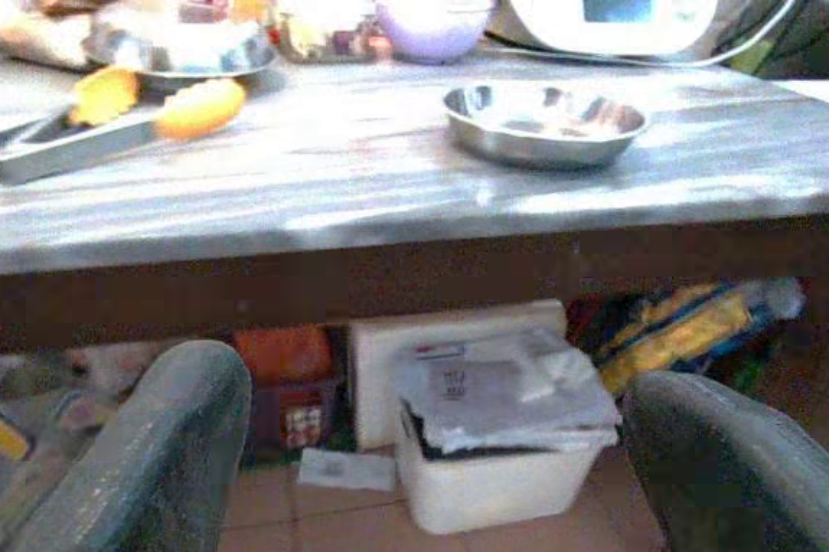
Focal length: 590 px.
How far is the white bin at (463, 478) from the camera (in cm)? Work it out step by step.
True size ≈ 29.8 cm
Opposite edges: (398, 465), (573, 501)
Size in pixels = sqrt((573 - 398)^2 + (501 - 465)^2) = 179 px
Distance = focal length * true size / size in pixels = 590 * 29.8 / 179 = 98.2 cm
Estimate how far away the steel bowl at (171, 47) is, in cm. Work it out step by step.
True size ≈ 15.2 cm
Opposite edges: (88, 36), (271, 62)
Size in pixels = sqrt((271 - 88)^2 + (62 - 36)^2) = 185 px
Distance = focal length * true size / size in pixels = 590 * 15.2 / 185 = 48.5 cm
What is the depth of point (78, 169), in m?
0.380
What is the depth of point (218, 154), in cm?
41.0
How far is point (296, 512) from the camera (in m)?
0.994
